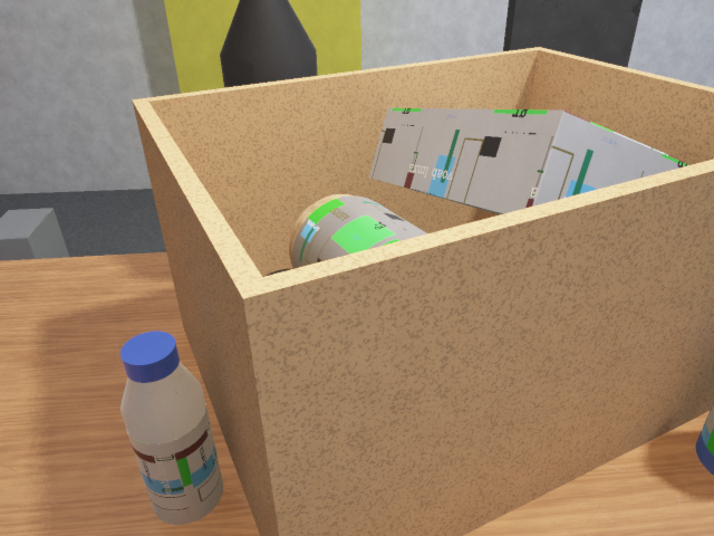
How much more distant from the viewpoint is the surface at (456, 191) than the bottle at (170, 430)? A rough figure will do. approximately 0.05 m
Please identify which of the box at (507, 156) and the surface at (572, 200) is nearest the camera. the surface at (572, 200)
At what distance from the camera does the surface at (576, 369) appear? A rough figure will do. approximately 0.32 m
As seen in the photo, which lies farther from the camera: the surface at (316, 534) or the surface at (259, 520)? the surface at (259, 520)
how far between the surface at (296, 190) and the bottle at (170, 430)
A rough figure will do. approximately 0.26 m
What depth does the camera see the surface at (161, 297) at? A rough figure will do. approximately 0.59 m
Find the depth of the surface at (296, 190). A rough figure will do. approximately 0.52 m
need distance the box at (507, 156) to the surface at (572, 200)
A rough figure will do. approximately 0.08 m
